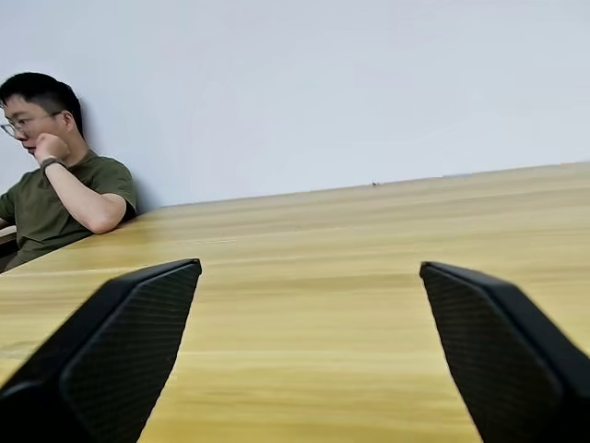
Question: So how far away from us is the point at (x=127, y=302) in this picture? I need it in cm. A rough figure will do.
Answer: 6 cm.

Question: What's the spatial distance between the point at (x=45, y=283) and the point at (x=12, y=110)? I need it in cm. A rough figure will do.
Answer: 64 cm.

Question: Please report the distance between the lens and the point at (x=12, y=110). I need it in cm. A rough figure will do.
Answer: 72 cm.

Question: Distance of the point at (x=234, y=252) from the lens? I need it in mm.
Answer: 429 mm.

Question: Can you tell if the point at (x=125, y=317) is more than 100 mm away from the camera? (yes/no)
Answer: No.

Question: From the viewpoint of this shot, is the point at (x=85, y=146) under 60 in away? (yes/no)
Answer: Yes.

